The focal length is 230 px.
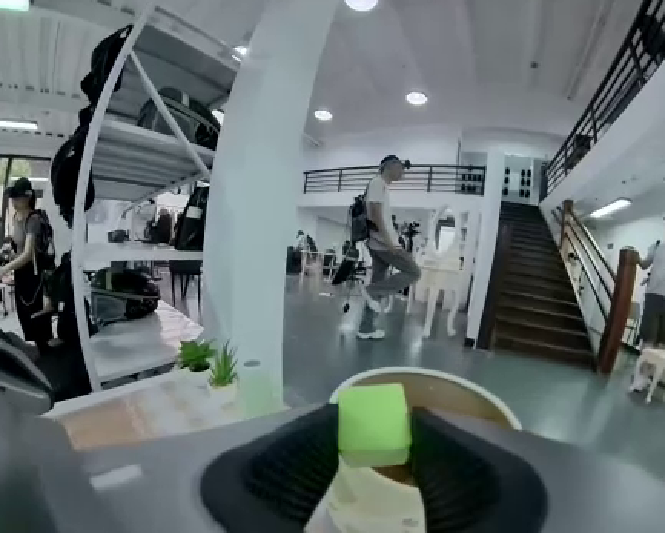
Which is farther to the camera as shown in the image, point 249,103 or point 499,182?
point 499,182

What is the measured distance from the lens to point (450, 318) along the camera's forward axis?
2.335m

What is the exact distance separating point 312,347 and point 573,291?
134.74 inches

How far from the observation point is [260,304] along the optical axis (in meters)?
0.875

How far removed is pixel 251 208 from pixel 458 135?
19.412 feet

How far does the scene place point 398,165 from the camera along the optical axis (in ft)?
5.895

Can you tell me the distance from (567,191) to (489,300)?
3.019 metres

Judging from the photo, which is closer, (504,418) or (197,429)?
(504,418)

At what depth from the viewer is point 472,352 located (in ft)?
6.107

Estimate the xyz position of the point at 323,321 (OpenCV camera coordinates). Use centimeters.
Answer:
(-11.3, 62.2, 258.7)

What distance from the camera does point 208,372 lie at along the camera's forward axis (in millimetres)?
469

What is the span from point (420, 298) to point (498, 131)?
4.523 m

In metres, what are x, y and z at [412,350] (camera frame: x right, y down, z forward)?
(0.714, 0.769, 1.923)

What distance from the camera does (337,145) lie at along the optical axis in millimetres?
6419

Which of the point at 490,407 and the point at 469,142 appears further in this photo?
the point at 469,142

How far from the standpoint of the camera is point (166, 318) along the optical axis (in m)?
1.215

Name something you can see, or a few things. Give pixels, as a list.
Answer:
- green block (375,424)

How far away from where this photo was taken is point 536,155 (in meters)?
3.820
